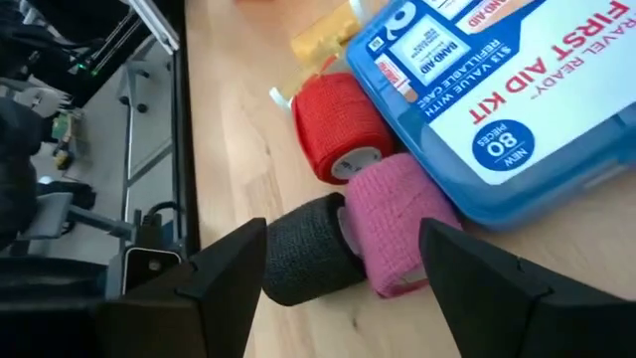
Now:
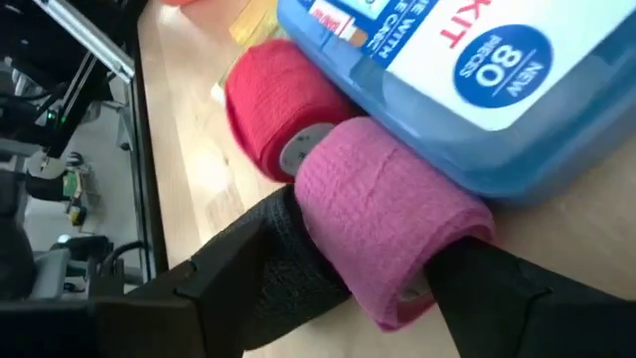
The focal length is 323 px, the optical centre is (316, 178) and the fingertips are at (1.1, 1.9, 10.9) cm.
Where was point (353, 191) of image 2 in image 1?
[388, 210]
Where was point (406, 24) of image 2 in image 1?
[448, 97]
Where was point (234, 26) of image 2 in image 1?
[295, 40]
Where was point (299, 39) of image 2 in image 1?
[363, 79]
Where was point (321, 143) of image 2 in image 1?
[374, 167]
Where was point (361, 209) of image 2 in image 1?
[390, 223]
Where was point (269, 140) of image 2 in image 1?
[330, 153]
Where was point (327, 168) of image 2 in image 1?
[375, 187]
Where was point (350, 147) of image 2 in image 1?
[394, 178]
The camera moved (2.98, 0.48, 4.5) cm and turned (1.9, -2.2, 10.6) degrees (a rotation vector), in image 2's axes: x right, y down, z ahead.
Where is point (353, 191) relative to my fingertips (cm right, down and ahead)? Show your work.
Same point in image 1: (388, 210)
Lens distortion: small
Corrected for the turn = (388, 210) rotated by (-1.9, 2.2, -10.6) degrees = (407, 206)
Disparity in x = 407 − 353 = 54 px
Pixels from centre = 407 − 316 = 91 px
Depth = (focal length × move right − pixels from centre × move ahead) / disparity = (323 × 2.98 − 91 × 4.5) / 54 = (962.54 − 409.5) / 54 = 553.04 / 54 = 10.2 cm
Right of the camera = (x − centre x) × depth / focal length = (353 − 316) × 10.2 / 323 = 1.2 cm
Down from the camera = (y − centre y) × depth / focal length = (191 − 178) × 10.2 / 323 = 0.4 cm
Offset = (right, down, depth) − fingertips = (1.2, 0.4, 10.2) − (1.1, 1.9, 10.9) = (0.1, -1.5, -0.7) cm
Is that point where the fingertips would close? maybe
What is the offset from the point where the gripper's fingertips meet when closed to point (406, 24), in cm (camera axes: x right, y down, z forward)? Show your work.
Same point in image 1: (448, 97)
Lens distortion: small
Corrected for the turn = (448, 97) rotated by (-1.9, 2.2, -10.6) degrees = (445, 83)
Disparity in y = 83 − 24 = 59 px
Pixels from centre = 83 − 178 = -95 px
Depth = (focal length × move down − pixels from centre × move ahead) / disparity = (323 × 0.48 − (-95) × 4.5) / 59 = (155.04 − (-427.5)) / 59 = 582.54 / 59 = 9.9 cm
Right of the camera = (x − centre x) × depth / focal length = (406 − 316) × 9.9 / 323 = 2.8 cm
Down from the camera = (y − centre y) × depth / focal length = (24 − 178) × 9.9 / 323 = -4.7 cm
Offset = (right, down, depth) − fingertips = (2.8, -4.7, 9.9) − (1.1, 1.9, 10.9) = (1.7, -6.6, -1.0) cm
Is that point where the fingertips would close? no
